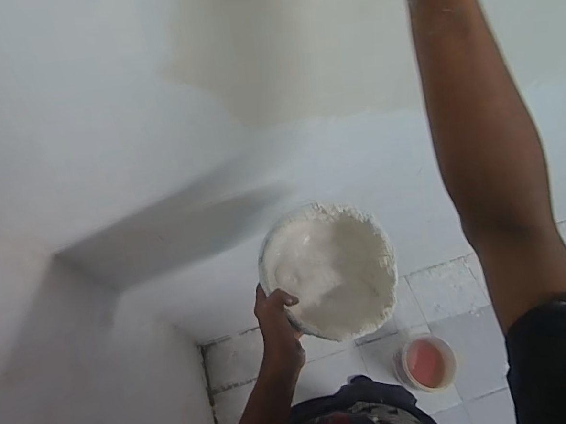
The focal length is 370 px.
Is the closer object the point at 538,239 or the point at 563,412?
the point at 563,412

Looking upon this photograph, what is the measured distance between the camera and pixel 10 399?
0.456 meters

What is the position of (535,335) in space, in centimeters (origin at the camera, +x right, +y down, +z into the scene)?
(17.9, 8.8, 25.2)

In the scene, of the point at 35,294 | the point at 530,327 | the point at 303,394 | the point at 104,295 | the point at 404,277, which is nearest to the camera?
the point at 530,327

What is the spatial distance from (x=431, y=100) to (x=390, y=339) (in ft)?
4.091

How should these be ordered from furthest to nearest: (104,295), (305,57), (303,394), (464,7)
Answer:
(303,394)
(104,295)
(305,57)
(464,7)

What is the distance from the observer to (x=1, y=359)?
454 millimetres

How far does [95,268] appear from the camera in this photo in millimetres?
679

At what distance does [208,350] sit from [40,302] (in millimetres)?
919

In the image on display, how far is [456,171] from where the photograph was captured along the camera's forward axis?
0.979 feet

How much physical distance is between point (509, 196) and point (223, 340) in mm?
1313

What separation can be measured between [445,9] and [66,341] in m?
0.664

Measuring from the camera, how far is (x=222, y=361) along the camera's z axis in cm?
137.7

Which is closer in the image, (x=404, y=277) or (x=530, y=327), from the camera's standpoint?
(x=530, y=327)

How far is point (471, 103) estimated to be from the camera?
0.261 metres

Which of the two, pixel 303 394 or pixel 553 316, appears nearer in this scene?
pixel 553 316

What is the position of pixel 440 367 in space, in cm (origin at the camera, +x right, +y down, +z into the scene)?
(55.4, 54.8, 126.5)

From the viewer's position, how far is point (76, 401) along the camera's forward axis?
0.592 m

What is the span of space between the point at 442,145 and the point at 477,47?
81 millimetres

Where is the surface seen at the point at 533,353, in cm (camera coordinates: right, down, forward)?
(17.8, 10.0, 25.2)

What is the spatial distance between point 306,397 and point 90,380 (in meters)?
0.898

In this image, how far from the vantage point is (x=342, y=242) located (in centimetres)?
56.7

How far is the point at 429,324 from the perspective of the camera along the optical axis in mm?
1436
